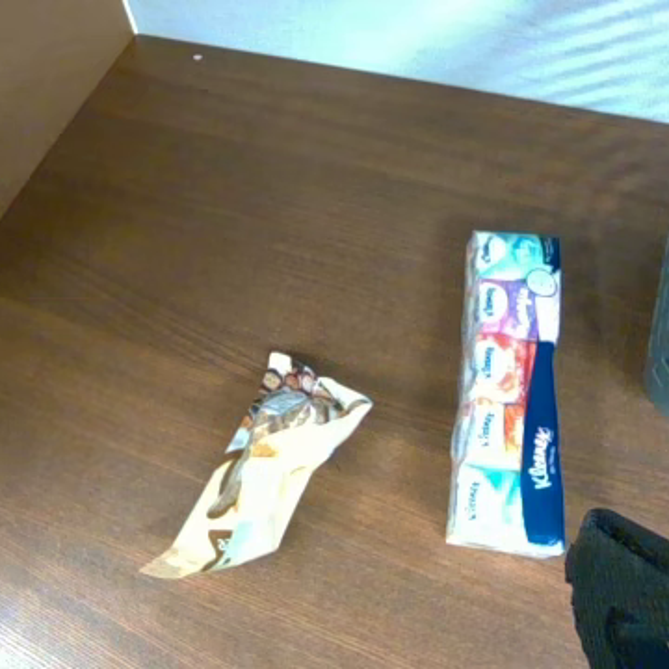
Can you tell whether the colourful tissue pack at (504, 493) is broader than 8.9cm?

no

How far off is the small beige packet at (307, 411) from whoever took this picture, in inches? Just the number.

18.9

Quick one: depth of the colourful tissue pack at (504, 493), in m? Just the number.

0.431

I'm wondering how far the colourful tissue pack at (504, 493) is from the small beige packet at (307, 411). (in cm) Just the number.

15.6

